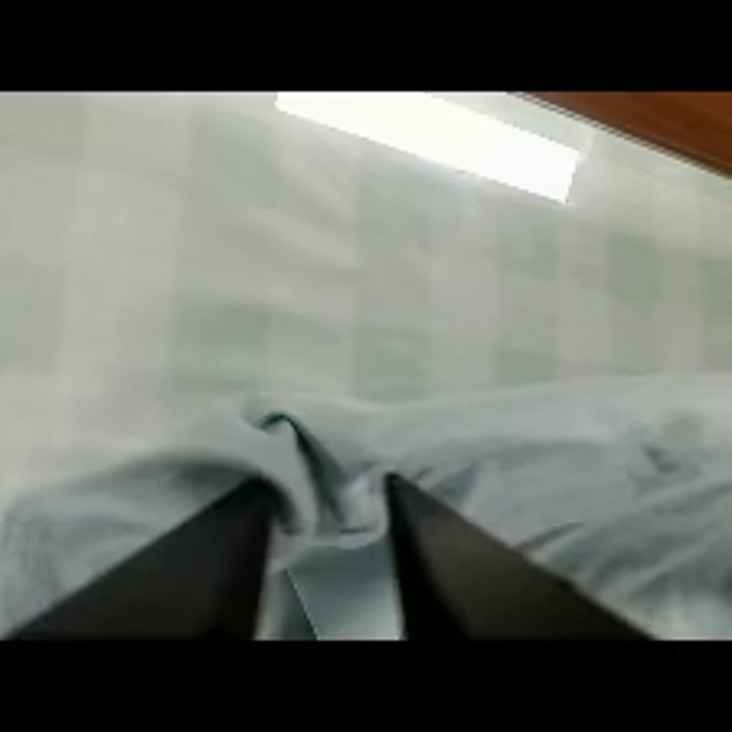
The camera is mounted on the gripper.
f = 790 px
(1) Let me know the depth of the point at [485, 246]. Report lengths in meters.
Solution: 0.369 m
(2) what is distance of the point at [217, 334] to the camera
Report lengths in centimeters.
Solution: 29.2 cm
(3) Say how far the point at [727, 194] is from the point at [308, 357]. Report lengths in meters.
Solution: 0.314 m
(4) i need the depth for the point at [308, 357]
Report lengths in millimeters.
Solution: 310 mm
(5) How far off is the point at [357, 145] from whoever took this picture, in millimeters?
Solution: 339 mm
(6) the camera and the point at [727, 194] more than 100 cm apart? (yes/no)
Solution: No
